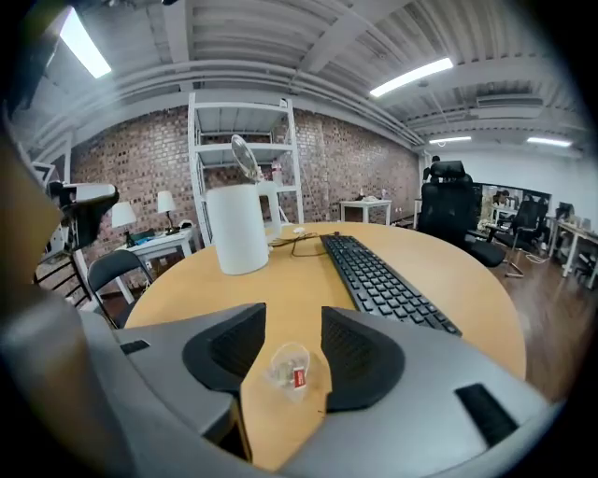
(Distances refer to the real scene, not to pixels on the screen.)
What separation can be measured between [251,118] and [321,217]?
68.44 inches

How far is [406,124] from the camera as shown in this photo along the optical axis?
99.59 inches

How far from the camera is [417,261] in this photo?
0.948ft

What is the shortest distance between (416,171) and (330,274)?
5.906 metres

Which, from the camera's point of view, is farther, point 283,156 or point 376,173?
point 376,173

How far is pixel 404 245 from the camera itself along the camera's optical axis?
0.399m

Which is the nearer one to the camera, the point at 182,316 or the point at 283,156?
the point at 182,316

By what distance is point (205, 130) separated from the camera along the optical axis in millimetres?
1222

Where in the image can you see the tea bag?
(287, 366)

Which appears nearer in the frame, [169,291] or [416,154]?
[169,291]

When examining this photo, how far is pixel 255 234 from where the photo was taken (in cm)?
34.2

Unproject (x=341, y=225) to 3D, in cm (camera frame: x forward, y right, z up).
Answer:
(76.7, 25.6, 6.6)

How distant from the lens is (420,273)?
0.243 metres

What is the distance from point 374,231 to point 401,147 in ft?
14.947

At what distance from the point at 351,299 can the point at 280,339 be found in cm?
12.8

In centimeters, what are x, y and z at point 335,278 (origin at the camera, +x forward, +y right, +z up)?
(28.0, 8.3, -8.6)

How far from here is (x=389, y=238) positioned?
477 mm

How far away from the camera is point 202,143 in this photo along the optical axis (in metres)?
1.329
